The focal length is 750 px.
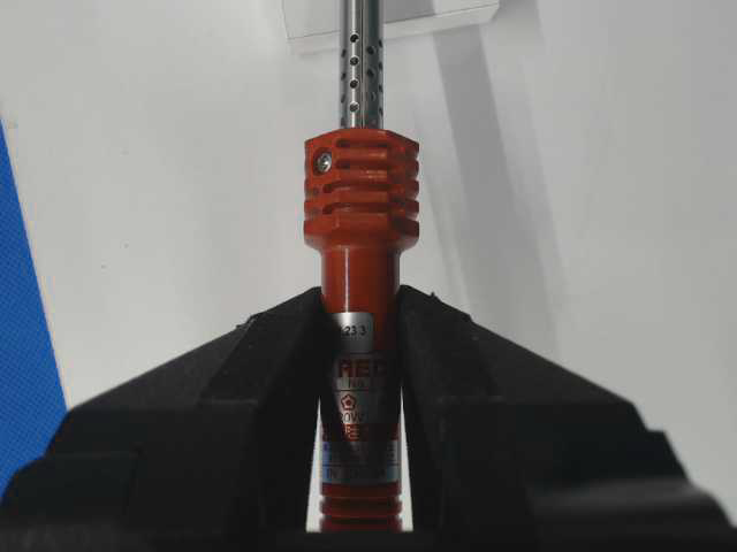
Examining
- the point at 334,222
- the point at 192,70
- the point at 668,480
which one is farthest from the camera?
the point at 192,70

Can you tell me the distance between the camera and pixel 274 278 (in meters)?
0.212

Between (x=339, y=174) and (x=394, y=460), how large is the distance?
0.188ft

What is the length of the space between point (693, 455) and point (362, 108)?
0.143 meters

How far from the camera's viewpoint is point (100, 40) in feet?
0.677

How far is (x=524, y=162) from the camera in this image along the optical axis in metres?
0.210

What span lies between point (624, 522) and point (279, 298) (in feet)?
0.507

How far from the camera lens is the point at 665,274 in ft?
0.699

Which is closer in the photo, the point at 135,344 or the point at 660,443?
the point at 660,443

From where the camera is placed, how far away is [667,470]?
0.236ft

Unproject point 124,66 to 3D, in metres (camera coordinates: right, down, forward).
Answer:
(-0.066, -0.061, 0.207)

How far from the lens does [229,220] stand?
210mm

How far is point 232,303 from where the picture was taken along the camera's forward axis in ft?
0.695

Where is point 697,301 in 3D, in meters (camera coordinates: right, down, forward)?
(0.095, 0.004, 0.214)

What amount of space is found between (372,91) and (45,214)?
0.351 ft

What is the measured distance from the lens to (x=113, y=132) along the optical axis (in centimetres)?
20.8

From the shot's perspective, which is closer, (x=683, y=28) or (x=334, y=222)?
(x=334, y=222)

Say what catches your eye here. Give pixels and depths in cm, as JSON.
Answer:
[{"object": "low white block", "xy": [438, 17], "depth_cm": 19.2}]
